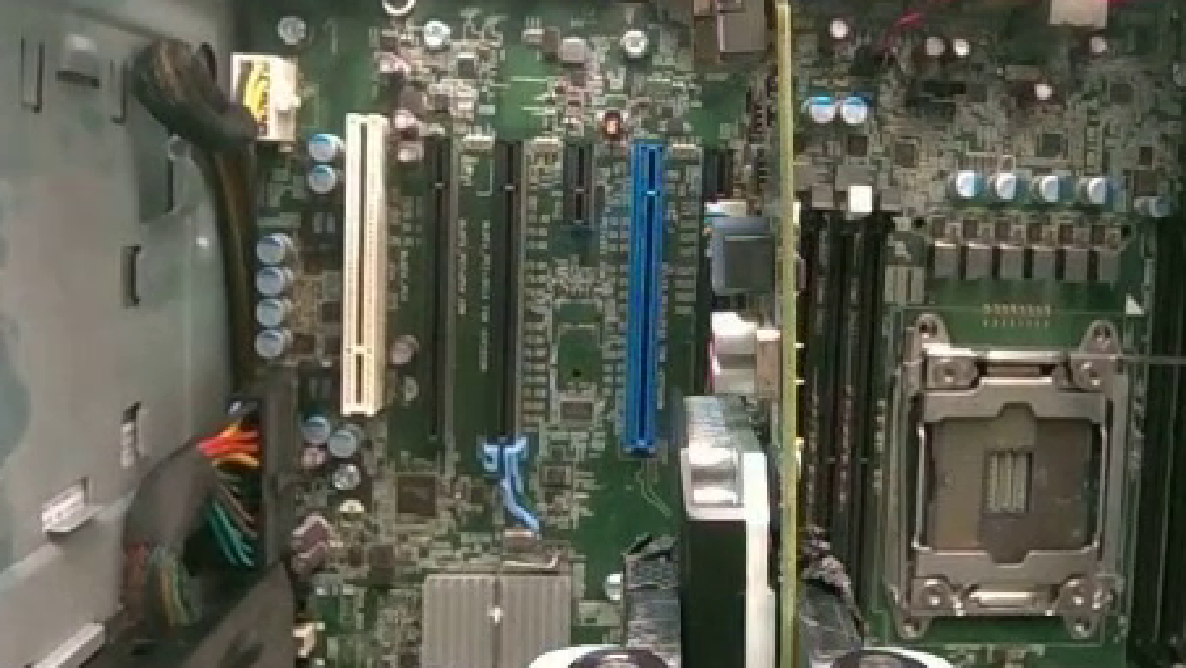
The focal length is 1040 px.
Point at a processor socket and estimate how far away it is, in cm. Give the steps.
Position in the image: (1006, 467)
Opposite edges: (999, 614), (1007, 350)
Size in the image = √((1007 - 999)² + (614 - 350)²) = 264 px
Physical size ≈ 8.3 cm
Depth = focal length · physical size / size in the image = 1040 · 8.3 / 264 = 32.7 cm
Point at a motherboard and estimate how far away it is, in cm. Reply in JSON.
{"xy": [517, 200], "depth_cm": 30.1}
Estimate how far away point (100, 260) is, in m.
0.23
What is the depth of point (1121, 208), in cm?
32.0
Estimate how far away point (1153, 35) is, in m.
0.32
